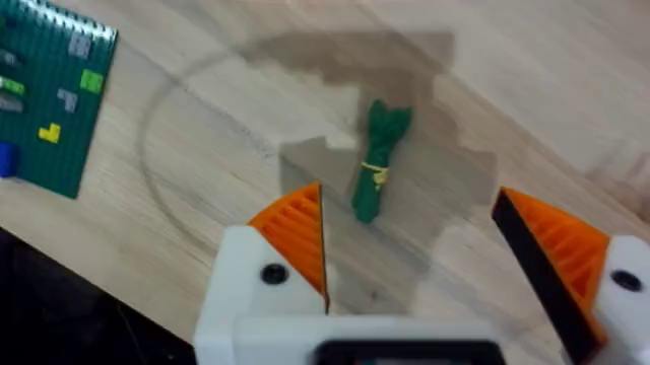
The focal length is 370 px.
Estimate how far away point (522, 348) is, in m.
0.36
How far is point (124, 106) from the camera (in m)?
0.33
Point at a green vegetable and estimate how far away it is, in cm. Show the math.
Location: (378, 159)
Edge pixels: (364, 222), (391, 110)
Apparent size = √((391 − 364)² + (222 − 110)²) = 115 px
Actual size ≈ 9.7 cm
Distance = focal length × actual size / apparent size = 370 × 9.7 / 115 = 31.2 cm
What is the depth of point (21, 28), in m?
0.31
